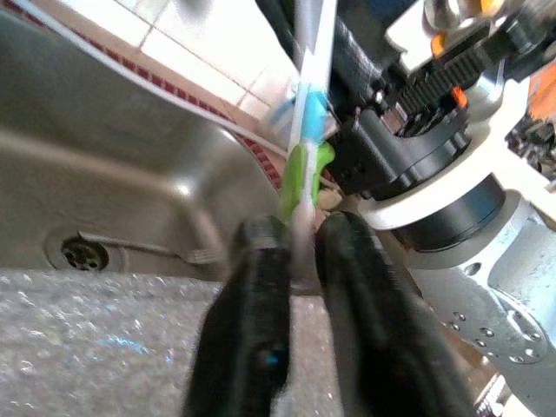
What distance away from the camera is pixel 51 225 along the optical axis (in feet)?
1.187

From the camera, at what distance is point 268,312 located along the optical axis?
6.3 centimetres

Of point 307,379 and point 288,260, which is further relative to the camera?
point 307,379

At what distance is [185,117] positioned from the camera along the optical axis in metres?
0.469

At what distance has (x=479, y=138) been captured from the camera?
5.21 inches

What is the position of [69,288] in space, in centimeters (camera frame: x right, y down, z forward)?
(-7.6, 2.9, 12.8)

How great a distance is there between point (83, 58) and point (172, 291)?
12.67 inches

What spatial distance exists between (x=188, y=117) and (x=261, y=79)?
0.183 m

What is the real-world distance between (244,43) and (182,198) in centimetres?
25.5

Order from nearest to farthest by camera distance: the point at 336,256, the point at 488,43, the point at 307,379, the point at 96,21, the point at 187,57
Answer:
the point at 336,256
the point at 488,43
the point at 307,379
the point at 96,21
the point at 187,57

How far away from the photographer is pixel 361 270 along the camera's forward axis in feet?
0.232

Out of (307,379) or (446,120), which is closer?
(446,120)

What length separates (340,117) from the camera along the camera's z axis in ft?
0.439

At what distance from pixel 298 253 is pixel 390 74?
77mm

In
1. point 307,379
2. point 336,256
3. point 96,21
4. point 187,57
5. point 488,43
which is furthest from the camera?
point 187,57

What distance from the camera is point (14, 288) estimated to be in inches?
4.53

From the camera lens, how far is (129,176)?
1.599 ft

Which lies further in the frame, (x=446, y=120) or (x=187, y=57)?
(x=187, y=57)

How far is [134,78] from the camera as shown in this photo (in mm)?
403

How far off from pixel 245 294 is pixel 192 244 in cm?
44.4

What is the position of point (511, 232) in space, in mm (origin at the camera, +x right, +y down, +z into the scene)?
(92, 9, 137)

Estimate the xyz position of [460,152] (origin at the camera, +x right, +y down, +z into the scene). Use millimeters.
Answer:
(68, -21, 129)

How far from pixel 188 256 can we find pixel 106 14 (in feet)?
1.038
